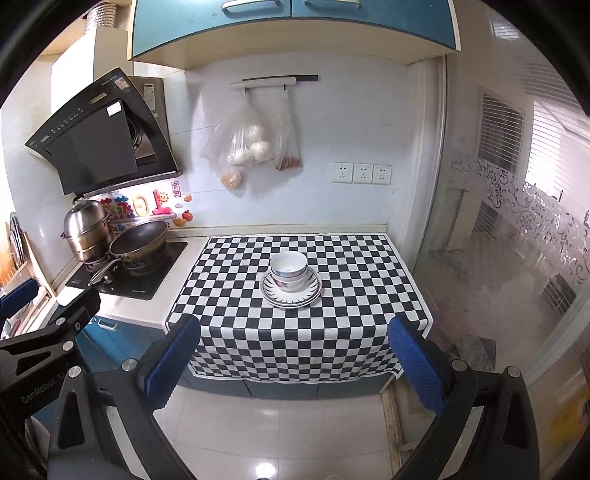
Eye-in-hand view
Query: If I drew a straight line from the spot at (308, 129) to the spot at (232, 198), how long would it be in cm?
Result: roughly 42.6 centimetres
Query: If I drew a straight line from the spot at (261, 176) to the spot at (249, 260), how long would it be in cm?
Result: roughly 33.9 centimetres
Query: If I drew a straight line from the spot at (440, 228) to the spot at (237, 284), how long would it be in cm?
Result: roughly 74.0 centimetres
